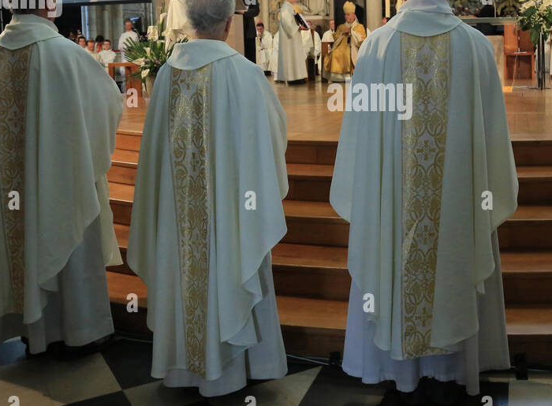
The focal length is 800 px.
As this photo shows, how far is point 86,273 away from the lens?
4.25 metres

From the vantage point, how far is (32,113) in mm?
4147

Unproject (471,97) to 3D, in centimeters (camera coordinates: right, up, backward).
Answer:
(83, 45, -331)

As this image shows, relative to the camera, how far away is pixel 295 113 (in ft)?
26.4

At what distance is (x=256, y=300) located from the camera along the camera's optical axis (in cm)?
355

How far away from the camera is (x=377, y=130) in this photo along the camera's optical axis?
3.40 metres

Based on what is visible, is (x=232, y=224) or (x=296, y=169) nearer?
(x=232, y=224)

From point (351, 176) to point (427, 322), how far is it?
70cm

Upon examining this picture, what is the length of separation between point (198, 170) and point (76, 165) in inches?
34.0

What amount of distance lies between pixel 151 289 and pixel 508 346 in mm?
1647

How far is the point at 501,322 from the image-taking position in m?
3.50

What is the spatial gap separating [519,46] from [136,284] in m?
8.15

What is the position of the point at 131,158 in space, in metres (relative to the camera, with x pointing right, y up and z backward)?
(-1.13, 0.36, -6.48)

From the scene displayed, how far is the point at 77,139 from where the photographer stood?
4156 mm

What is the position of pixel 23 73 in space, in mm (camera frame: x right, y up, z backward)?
(-1282, 666, -4209)

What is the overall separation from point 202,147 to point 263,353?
0.98 metres

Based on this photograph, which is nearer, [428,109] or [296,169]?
[428,109]

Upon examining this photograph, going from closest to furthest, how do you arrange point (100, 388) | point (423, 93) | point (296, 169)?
1. point (423, 93)
2. point (100, 388)
3. point (296, 169)

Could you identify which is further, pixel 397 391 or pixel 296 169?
pixel 296 169

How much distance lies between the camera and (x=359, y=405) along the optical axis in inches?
140

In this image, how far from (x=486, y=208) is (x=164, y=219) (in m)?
1.43

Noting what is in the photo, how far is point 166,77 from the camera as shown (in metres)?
3.62

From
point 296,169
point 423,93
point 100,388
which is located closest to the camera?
point 423,93
